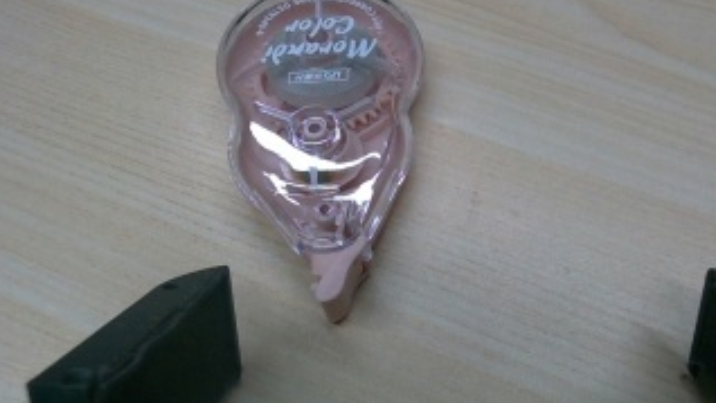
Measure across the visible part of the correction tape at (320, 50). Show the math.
Physical size ≈ 4.2 cm
Edges: (230, 139), (409, 161)
Apparent size = √((409 - 230)² + (161 - 139)²) = 180 px
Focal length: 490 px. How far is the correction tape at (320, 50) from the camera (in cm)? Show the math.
Depth = focal length × physical size / apparent size = 490 × 4.2 / 180 = 11.4 cm
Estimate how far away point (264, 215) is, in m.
0.109
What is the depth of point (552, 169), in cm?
12.5
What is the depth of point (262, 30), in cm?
12.6
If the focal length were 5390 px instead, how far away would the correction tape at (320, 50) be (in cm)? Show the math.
Depth = focal length × physical size / apparent size = 5390 × 4.2 / 180 = 125.8 cm
